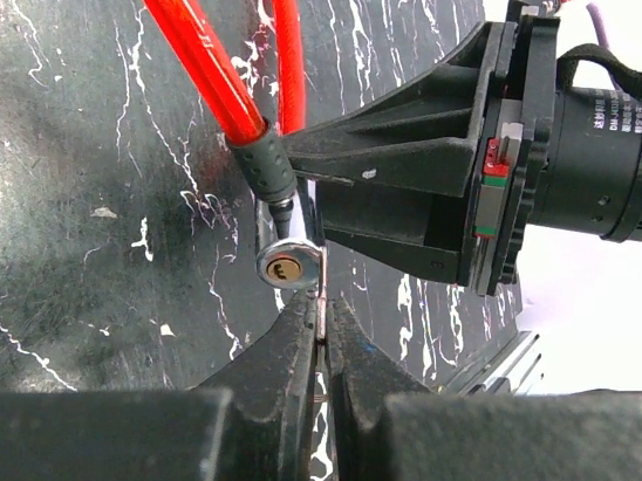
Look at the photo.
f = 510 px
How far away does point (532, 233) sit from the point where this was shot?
~70.3 centimetres
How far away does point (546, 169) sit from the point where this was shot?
~18.2 centimetres
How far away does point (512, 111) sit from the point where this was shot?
~18.5 centimetres
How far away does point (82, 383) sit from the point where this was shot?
~16.1 centimetres
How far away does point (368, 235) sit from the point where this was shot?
~19.9 centimetres
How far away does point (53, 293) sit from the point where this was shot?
~15.6 centimetres
